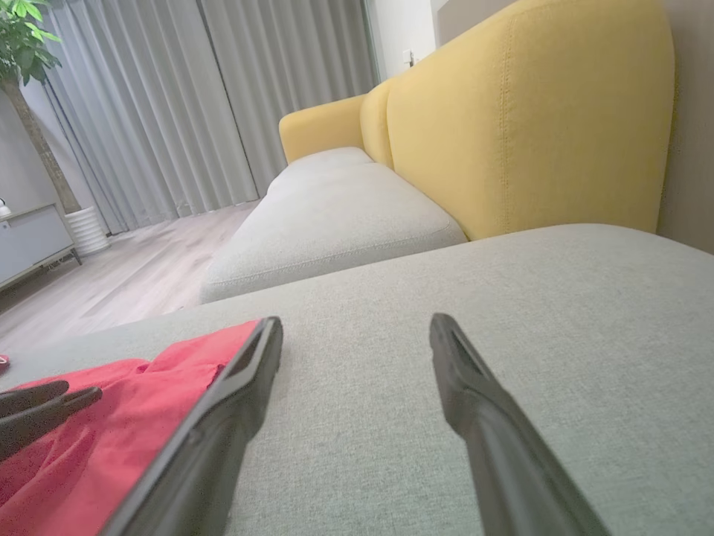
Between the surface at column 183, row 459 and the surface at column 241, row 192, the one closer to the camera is the surface at column 183, row 459.
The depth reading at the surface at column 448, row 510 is 0.18 metres.
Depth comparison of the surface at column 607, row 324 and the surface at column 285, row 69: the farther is the surface at column 285, row 69.
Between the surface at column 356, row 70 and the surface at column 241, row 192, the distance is 1.64 metres.
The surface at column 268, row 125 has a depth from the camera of 3.69 metres.
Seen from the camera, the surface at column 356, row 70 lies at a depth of 3.59 metres.
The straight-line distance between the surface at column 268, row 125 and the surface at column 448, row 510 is 3.93 metres.
